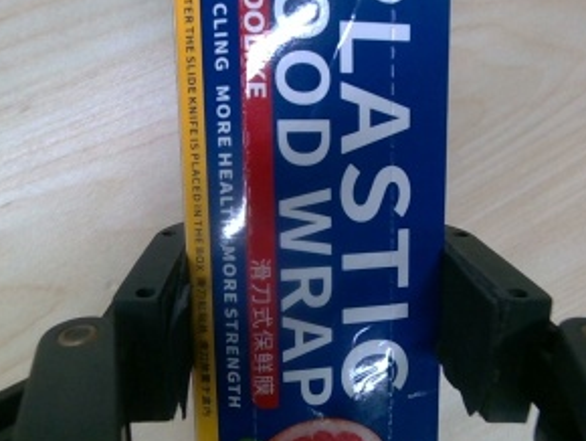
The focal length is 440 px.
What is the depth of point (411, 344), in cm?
8.7
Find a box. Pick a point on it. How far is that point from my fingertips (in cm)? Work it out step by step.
Where the fingertips would meet: at (306, 251), depth ~ 11.2 cm
Box: at (312, 61), depth ~ 7.9 cm
Forward = object depth - fingertip depth = 7.9 - 11.2 = -3.3 cm
Right of the fingertips ~ -0.2 cm
Down from the fingertips ~ -3.6 cm
Straight-line distance = sqrt(forward**2 + right**2 + down**2) = sqrt((-3.3)**2 + (-0.2)**2 + (-3.6)**2) = 4.9 cm
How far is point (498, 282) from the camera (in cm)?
7.4
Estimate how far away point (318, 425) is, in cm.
8.6
